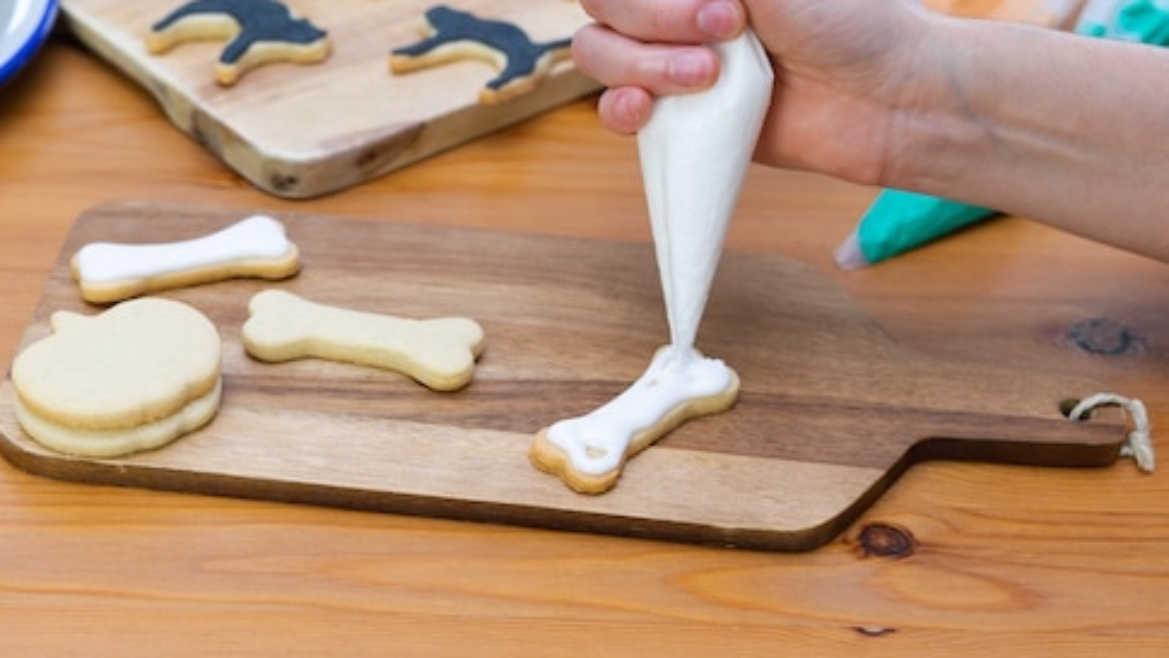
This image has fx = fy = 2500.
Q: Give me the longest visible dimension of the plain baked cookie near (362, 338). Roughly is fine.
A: 8cm
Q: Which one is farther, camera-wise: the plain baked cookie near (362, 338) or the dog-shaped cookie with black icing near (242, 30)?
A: the dog-shaped cookie with black icing
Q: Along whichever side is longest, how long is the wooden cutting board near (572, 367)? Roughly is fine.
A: 37cm
